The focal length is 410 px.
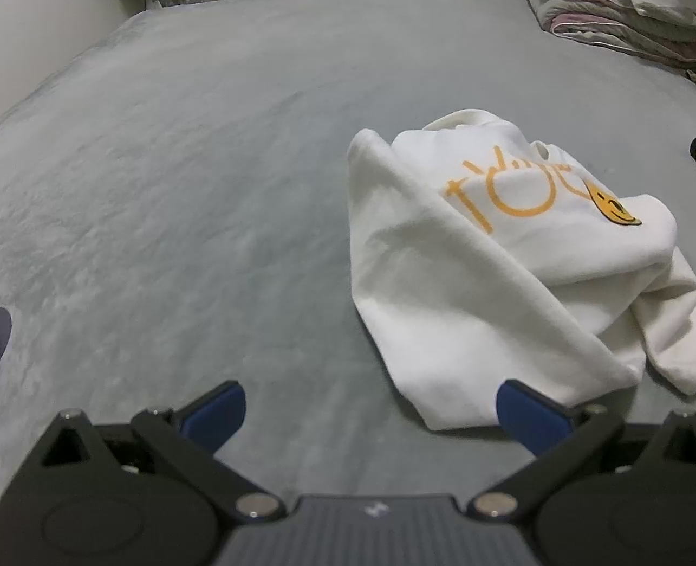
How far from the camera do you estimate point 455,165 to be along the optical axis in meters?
0.211

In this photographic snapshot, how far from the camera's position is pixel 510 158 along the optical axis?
0.666 feet

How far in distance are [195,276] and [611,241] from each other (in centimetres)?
28.0

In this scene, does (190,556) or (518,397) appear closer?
(190,556)

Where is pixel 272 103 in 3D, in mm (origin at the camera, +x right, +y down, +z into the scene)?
(-103, -236, 490)

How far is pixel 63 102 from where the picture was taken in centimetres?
71.5

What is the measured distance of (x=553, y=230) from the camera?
0.584 ft

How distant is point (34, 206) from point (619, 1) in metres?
1.188

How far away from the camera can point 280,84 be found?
21.14 inches

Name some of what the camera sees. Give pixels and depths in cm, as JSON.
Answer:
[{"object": "white sweatshirt", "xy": [503, 264], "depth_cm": 17.7}, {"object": "grey bed", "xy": [179, 188], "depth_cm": 37.8}]

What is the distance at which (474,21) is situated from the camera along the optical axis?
0.759 metres

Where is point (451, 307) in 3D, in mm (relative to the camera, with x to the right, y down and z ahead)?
(55, 13, 208)

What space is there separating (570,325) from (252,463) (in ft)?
0.577

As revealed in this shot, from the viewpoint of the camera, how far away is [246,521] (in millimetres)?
56

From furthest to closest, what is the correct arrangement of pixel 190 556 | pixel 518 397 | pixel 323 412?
pixel 323 412 > pixel 518 397 > pixel 190 556

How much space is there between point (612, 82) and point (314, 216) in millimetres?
603

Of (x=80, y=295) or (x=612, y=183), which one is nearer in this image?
(x=80, y=295)

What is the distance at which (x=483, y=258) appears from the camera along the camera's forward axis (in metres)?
0.182
